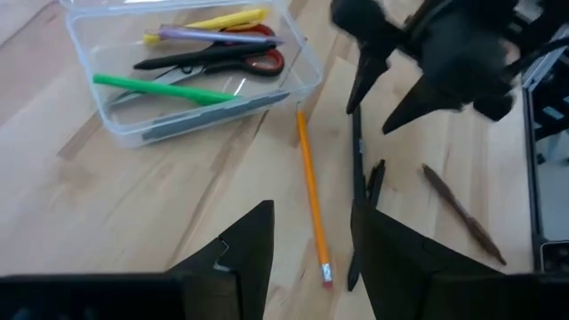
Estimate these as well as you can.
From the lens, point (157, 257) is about 22.2 cm away.
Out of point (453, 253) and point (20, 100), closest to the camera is point (453, 253).
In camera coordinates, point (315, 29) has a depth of 37.4 cm.
